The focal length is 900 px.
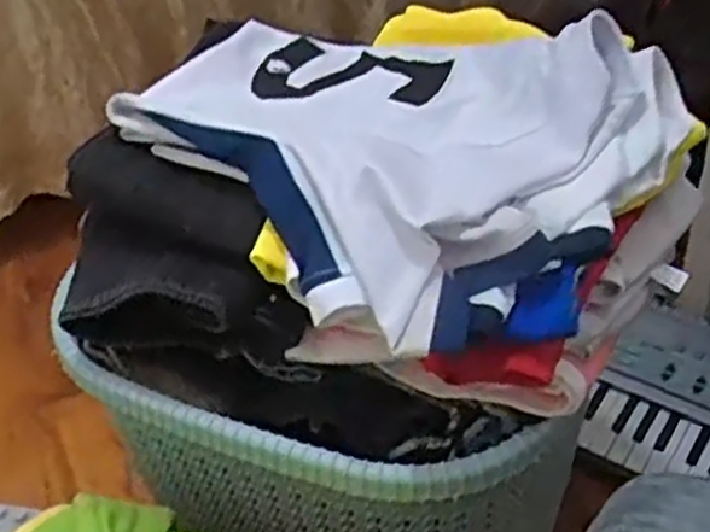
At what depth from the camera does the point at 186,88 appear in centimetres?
63.5

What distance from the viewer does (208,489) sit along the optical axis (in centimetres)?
67.0

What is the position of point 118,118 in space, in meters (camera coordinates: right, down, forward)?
(-0.160, -0.100, 0.612)

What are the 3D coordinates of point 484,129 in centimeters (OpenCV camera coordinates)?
(8.4, -8.9, 58.8)

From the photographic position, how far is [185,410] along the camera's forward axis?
593 millimetres

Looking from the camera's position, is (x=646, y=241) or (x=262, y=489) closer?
(x=646, y=241)

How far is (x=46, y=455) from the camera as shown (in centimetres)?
102.6

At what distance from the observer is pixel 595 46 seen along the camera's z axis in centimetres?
57.0

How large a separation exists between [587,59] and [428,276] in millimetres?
185

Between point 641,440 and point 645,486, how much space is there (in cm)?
54.9

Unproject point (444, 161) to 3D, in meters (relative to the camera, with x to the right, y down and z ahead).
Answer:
(0.056, -0.065, 0.561)

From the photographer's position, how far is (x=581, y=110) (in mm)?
566

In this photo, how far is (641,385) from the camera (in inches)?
38.88

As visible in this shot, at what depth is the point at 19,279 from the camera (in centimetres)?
127.5

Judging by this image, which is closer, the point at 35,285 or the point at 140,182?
the point at 140,182

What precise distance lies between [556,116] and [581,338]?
0.143m

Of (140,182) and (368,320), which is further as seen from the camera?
(140,182)

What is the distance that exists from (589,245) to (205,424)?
26.7 centimetres

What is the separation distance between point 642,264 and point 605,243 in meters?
0.085

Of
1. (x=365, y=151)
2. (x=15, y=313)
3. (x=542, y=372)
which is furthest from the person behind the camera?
(x=15, y=313)

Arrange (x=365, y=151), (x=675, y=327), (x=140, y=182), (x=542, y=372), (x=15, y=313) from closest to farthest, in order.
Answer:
(x=542, y=372) < (x=365, y=151) < (x=140, y=182) < (x=675, y=327) < (x=15, y=313)

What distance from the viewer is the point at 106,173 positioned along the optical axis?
62.3 cm

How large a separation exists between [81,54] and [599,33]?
0.810 metres
